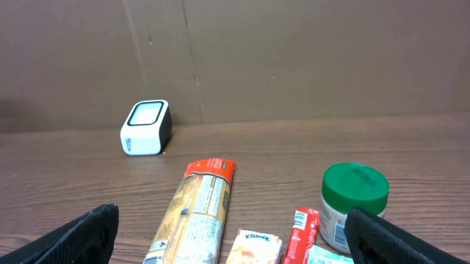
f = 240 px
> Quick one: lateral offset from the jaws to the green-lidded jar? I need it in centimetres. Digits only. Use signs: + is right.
13
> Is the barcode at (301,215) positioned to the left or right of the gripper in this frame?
right
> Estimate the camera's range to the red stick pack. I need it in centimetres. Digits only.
28
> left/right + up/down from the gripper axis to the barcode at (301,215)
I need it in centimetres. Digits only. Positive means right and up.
(9, -16)
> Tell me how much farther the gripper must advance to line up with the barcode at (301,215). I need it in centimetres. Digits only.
17
